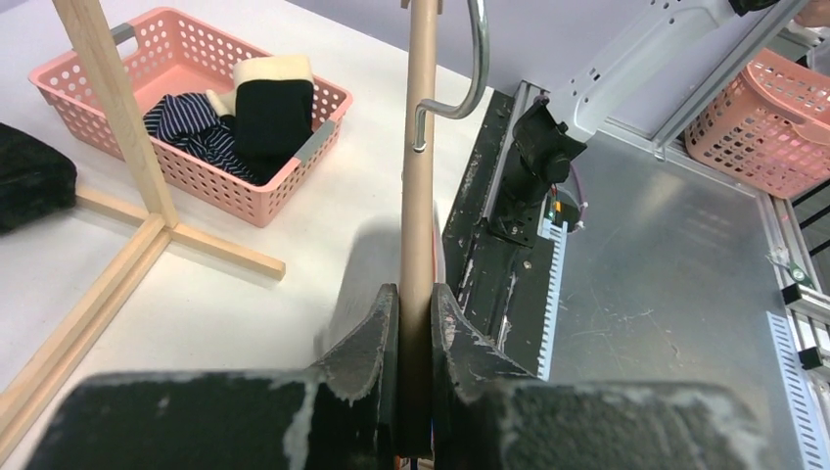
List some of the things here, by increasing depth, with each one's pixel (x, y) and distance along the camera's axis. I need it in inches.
- wooden rack: [84, 22]; 10.7 in
- black cloth: [37, 181]; 16.7 in
- striped cloth: [188, 122]; 19.3 in
- black cloth: [273, 120]; 19.7 in
- beige cloth: [290, 67]; 20.6 in
- pink plastic basket: [177, 53]; 24.0 in
- pink plastic basket: [768, 130]; 28.7 in

